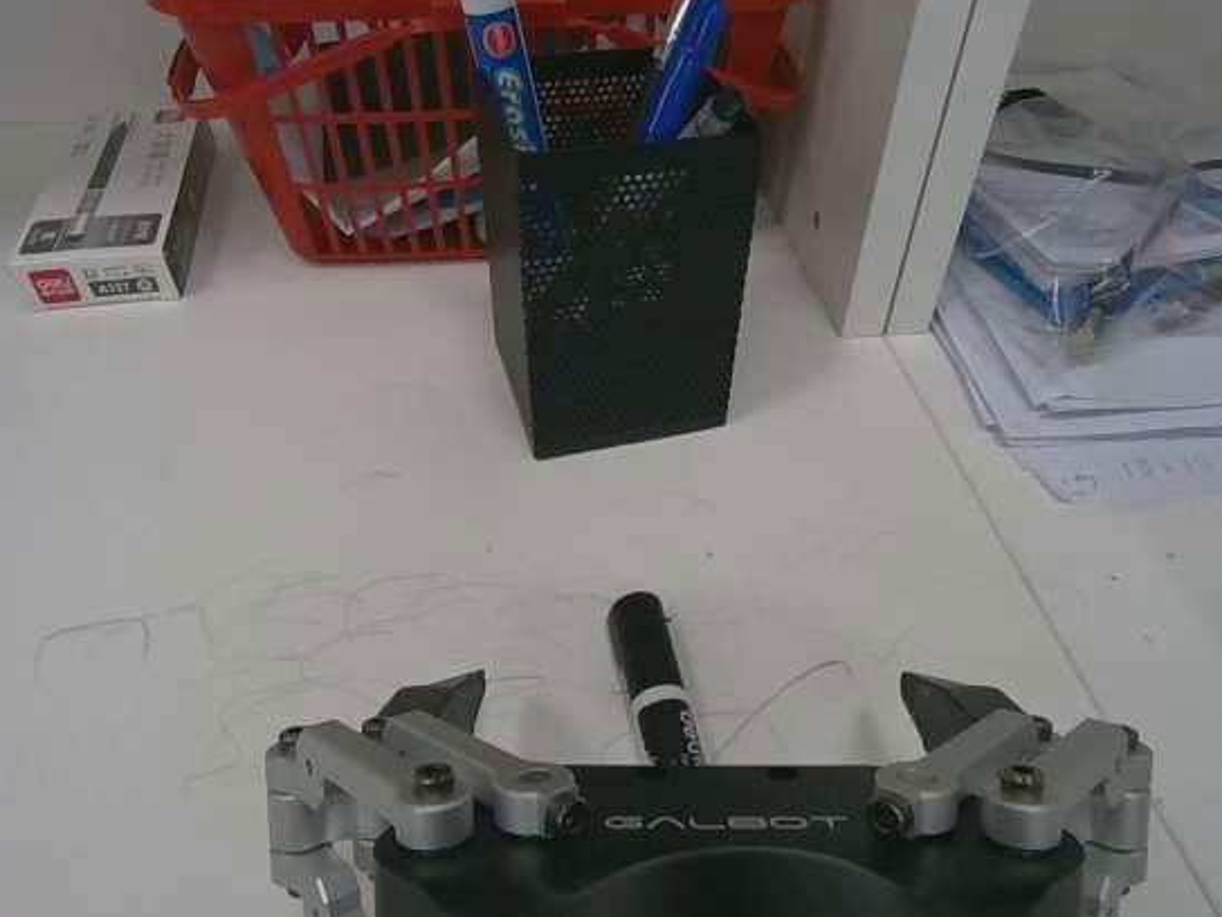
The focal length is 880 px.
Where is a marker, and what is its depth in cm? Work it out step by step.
Position in the image: (645, 655)
Endpoints: (625, 692), (679, 676)
Apparent size = √((679 - 625)² + (692 - 676)²) = 56 px
Physical size ≈ 1.5 cm
Distance = focal length × physical size / apparent size = 880 × 1.5 / 56 = 23.6 cm
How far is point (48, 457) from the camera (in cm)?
29.9
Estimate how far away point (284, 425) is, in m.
0.32
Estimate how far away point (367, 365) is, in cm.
34.1
